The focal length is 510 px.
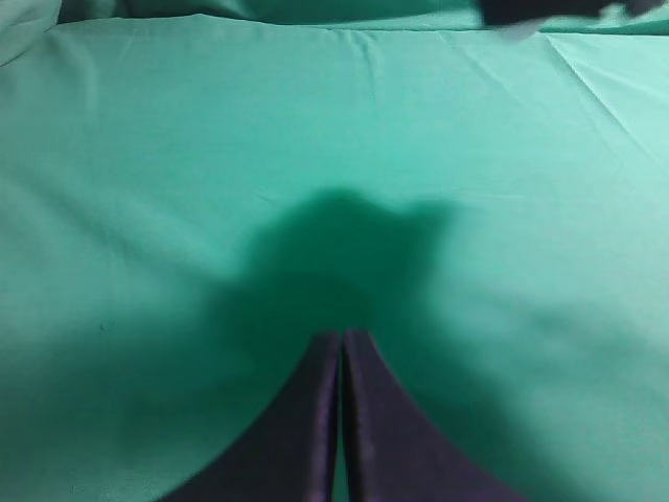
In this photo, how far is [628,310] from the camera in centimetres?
29.6

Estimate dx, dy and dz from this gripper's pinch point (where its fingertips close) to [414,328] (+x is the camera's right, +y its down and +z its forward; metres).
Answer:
(0.041, 0.020, 0.159)

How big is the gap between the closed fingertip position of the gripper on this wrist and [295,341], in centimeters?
15.5

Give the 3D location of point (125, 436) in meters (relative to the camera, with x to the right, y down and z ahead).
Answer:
(-0.095, 0.092, 0.236)

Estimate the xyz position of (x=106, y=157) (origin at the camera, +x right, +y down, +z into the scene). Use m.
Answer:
(-0.161, -0.054, 0.364)

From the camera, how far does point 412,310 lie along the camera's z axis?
0.946 feet

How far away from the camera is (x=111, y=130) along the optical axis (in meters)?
0.388

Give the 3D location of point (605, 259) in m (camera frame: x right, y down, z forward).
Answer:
(0.169, 0.016, 0.323)

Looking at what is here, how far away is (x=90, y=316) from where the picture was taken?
0.899 feet

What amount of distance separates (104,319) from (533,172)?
11.85 inches

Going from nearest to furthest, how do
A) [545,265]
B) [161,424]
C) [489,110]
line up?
[161,424] → [545,265] → [489,110]

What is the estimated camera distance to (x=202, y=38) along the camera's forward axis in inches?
19.34

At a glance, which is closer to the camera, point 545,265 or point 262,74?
point 545,265

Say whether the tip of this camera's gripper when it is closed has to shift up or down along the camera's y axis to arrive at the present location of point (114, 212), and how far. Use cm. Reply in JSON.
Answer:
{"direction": "up", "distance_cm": 4.5}

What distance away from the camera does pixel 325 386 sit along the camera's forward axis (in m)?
0.090

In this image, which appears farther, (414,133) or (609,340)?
(414,133)

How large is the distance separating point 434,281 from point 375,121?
16.4cm

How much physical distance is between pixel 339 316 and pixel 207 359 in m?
0.073

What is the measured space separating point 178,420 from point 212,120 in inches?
9.46

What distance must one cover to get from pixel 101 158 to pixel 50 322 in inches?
5.39

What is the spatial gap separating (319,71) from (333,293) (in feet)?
0.802

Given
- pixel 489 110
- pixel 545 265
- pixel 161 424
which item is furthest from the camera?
pixel 489 110

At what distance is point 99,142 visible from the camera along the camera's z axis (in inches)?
14.78

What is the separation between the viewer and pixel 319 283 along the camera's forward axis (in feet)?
0.980

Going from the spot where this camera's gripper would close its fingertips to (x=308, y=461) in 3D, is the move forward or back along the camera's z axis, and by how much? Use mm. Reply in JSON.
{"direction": "back", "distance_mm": 52}

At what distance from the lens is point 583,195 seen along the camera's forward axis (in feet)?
1.192

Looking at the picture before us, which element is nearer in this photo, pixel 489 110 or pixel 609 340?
pixel 609 340
